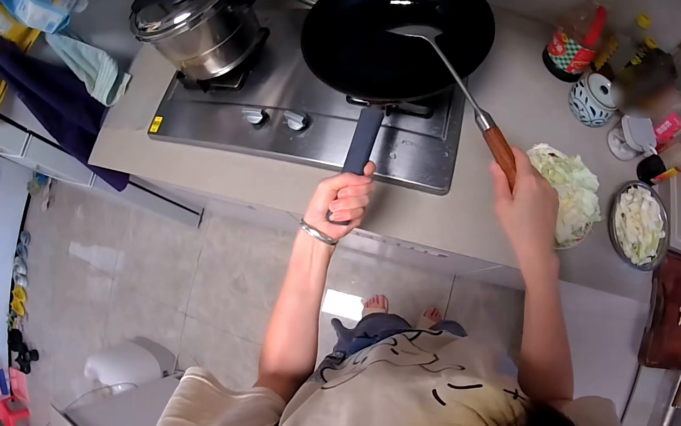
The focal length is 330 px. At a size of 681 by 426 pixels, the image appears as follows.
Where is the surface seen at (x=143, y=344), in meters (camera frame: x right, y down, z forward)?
(-1.089, 0.693, 1.472)

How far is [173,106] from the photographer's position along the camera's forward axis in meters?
0.73

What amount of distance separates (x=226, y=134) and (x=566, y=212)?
85.0 centimetres

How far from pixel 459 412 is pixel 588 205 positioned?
0.49 m

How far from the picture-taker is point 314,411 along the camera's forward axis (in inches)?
9.42

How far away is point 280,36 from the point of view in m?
0.78

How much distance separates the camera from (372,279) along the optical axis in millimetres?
1447

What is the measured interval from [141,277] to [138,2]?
5.044 ft

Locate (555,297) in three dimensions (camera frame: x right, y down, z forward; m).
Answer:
(0.229, 0.086, 0.292)

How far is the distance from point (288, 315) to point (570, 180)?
1.637ft

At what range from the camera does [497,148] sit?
0.35m

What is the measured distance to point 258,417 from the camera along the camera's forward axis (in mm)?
246

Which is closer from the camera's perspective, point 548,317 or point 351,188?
point 548,317

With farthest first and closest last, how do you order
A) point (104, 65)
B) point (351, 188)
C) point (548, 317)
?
point (104, 65) > point (351, 188) > point (548, 317)

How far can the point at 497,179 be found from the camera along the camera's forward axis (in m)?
0.34

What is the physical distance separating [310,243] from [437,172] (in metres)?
0.30

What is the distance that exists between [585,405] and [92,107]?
123.0cm

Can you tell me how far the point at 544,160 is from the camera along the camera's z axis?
0.50 meters

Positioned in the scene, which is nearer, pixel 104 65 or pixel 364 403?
pixel 364 403

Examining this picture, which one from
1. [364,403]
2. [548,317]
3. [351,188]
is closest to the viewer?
[364,403]

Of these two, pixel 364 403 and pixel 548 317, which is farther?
pixel 548 317

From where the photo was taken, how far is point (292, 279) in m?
0.42

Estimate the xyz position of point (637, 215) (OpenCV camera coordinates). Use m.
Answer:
(0.576, -0.008, 0.451)
